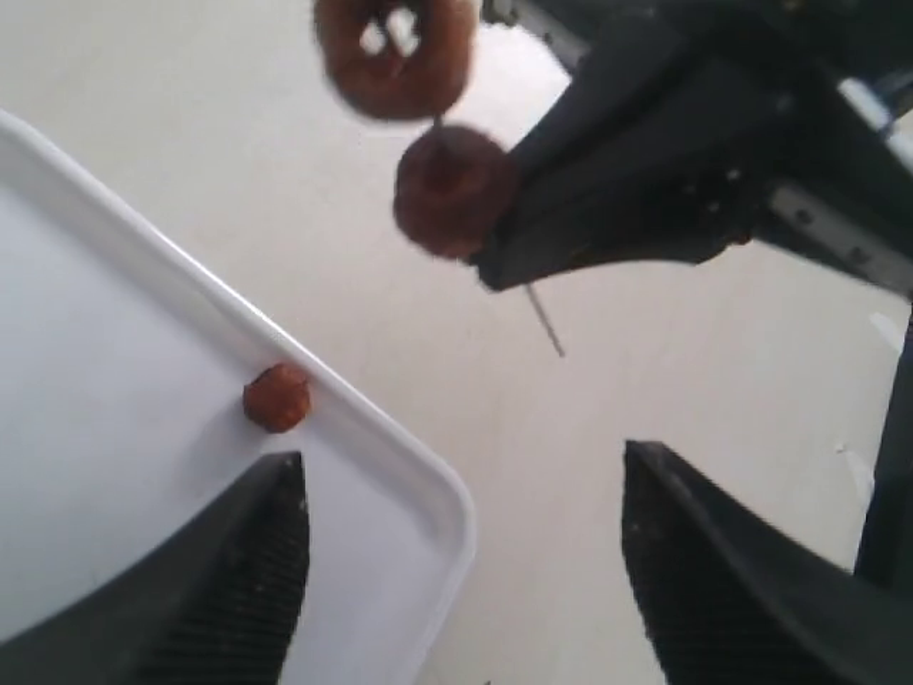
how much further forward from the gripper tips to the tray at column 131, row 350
12.9 cm.
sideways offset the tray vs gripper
Left: 11.6 cm.
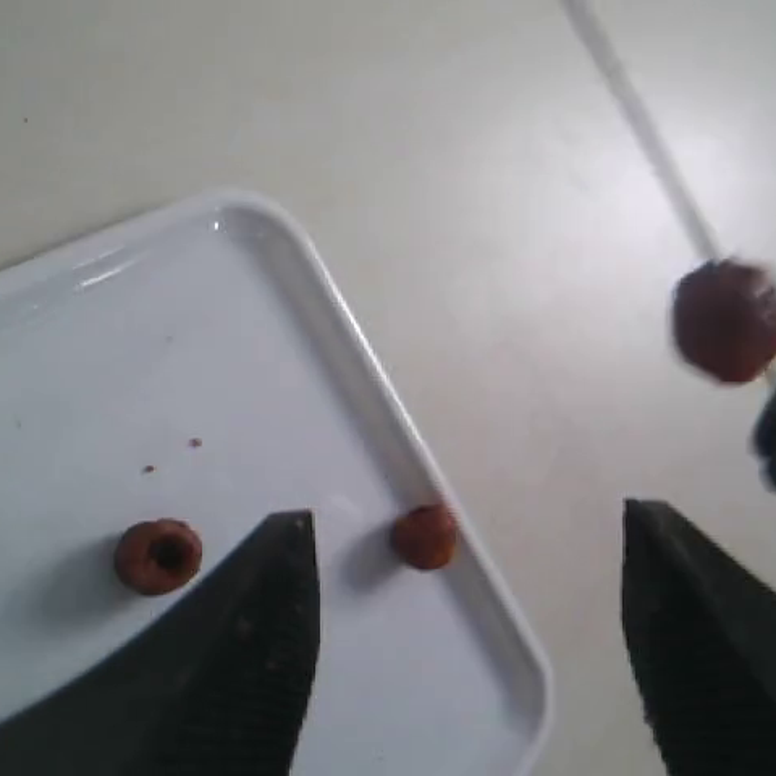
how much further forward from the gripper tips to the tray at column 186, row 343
15.9 cm.
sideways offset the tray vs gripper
Left: 9.6 cm.
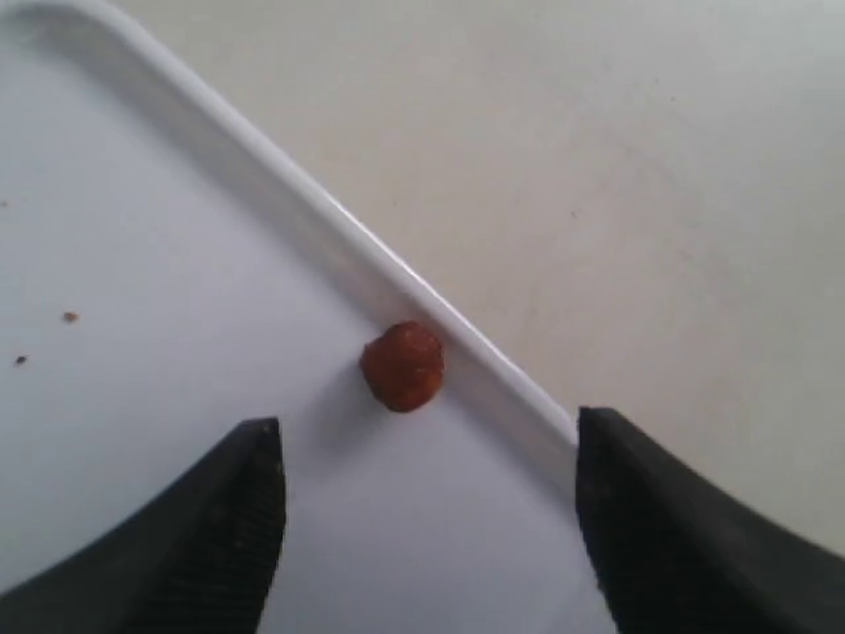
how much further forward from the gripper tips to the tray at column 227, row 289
7.9 cm.
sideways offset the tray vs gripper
Left: 5.9 cm.
